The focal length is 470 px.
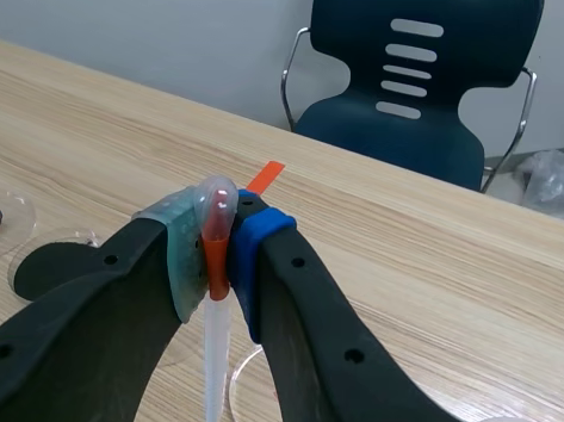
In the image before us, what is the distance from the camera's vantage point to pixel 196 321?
39.1 cm

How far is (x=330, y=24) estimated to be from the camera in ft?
3.30

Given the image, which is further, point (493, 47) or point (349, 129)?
point (349, 129)

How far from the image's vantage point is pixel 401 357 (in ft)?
1.23

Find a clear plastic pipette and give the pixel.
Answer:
(216, 360)

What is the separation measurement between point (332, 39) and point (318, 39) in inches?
1.19

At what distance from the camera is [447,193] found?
1.683 feet

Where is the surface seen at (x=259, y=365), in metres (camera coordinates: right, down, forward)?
(-0.018, 0.119, 0.364)

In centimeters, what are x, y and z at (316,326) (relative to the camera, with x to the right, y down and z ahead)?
(0.5, 1.7, 6.9)

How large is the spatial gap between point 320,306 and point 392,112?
1.13 metres

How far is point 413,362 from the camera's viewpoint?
372 millimetres

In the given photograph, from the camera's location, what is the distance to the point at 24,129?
57.9 cm

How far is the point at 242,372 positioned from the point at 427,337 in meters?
0.15

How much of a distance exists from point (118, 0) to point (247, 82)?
363mm

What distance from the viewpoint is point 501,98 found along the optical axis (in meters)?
1.35

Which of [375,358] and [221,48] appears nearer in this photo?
[375,358]

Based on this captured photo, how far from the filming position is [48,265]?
0.42 m
